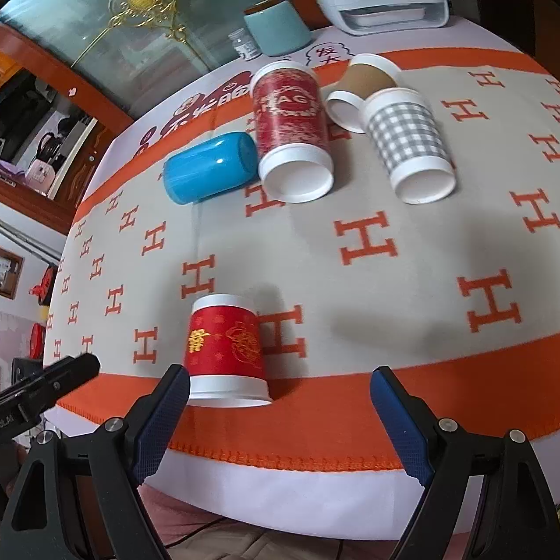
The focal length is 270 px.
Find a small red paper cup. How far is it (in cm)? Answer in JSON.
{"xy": [224, 366], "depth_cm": 17.0}
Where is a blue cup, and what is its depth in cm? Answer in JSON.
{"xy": [219, 164], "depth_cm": 25.3}
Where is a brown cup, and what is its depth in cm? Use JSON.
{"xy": [368, 79], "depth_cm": 19.4}
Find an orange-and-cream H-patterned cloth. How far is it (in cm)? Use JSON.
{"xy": [485, 293], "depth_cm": 16.0}
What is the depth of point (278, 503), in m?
0.182
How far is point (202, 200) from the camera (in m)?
0.320
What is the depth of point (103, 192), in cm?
52.1
